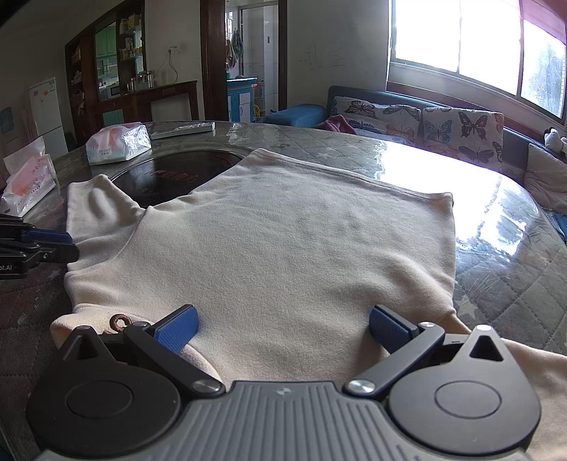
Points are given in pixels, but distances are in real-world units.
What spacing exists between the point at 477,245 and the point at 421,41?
2.68 metres

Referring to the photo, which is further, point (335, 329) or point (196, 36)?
point (196, 36)

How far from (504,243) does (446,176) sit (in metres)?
0.18

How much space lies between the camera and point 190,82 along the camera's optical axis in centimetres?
201.0

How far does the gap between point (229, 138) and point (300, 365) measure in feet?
1.58

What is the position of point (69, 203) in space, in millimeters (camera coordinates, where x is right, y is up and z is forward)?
(-310, 61, 282)

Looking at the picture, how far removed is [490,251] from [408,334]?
208 millimetres

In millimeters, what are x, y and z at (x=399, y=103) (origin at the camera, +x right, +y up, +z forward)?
(804, 993, 1511)

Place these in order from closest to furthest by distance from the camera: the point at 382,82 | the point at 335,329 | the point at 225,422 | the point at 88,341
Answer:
1. the point at 225,422
2. the point at 88,341
3. the point at 335,329
4. the point at 382,82

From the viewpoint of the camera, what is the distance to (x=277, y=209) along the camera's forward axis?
0.876 feet

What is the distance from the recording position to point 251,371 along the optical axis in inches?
5.08

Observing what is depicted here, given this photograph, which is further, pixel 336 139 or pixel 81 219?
pixel 336 139

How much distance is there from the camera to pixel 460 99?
161.7cm

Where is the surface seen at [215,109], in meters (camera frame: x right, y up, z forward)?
(-0.672, 1.336, 2.271)

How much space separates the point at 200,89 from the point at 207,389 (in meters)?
2.64

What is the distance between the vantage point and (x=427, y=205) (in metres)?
0.28

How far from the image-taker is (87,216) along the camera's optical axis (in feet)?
0.86

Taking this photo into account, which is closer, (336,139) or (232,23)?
(336,139)

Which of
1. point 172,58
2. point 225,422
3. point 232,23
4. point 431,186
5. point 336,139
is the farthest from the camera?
point 232,23

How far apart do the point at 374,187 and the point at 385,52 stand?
1.85m

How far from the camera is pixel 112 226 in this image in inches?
9.50

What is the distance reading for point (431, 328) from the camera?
92 millimetres

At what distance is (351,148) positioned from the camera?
0.45 meters
